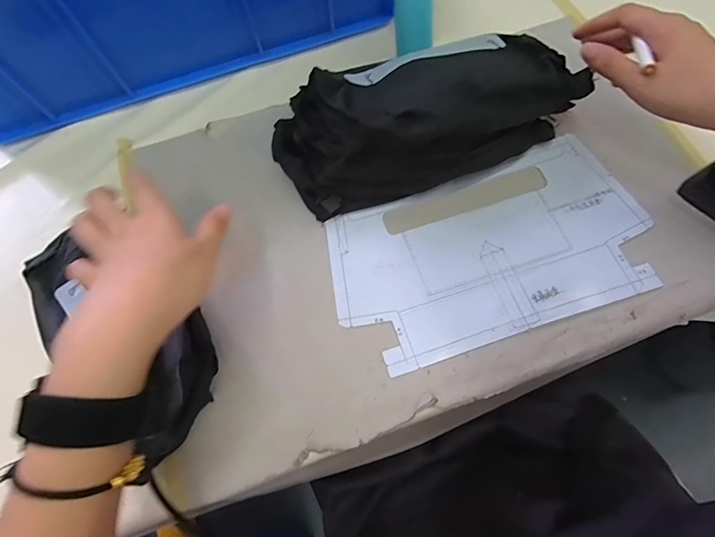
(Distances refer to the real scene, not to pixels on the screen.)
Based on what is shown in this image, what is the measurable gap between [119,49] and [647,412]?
1.362 metres

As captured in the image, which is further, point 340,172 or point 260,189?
point 260,189

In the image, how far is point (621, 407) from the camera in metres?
1.081

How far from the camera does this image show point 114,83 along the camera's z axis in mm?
438

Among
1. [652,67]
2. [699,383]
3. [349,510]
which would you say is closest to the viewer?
[652,67]

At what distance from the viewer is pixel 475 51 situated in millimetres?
387

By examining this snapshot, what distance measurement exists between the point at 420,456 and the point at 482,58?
430mm

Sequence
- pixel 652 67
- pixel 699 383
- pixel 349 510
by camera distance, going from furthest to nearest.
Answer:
pixel 699 383
pixel 349 510
pixel 652 67

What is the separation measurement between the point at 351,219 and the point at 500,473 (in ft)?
1.000

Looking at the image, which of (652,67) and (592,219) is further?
(592,219)

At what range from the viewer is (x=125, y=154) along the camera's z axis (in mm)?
438

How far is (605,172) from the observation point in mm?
398

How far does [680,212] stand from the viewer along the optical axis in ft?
1.256

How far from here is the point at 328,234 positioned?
389mm

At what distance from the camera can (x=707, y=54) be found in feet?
0.961

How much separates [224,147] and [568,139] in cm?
36.5

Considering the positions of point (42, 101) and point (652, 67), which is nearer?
point (652, 67)

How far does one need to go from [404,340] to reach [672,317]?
0.230 metres

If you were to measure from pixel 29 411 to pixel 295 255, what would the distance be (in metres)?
0.233

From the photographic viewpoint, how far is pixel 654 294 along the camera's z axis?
0.348 metres

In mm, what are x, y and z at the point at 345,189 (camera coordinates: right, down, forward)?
(-11, -73, 372)

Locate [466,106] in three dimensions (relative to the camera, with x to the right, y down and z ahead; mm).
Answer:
(94, -139, 343)

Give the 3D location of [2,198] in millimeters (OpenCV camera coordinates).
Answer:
(-394, -77, 444)
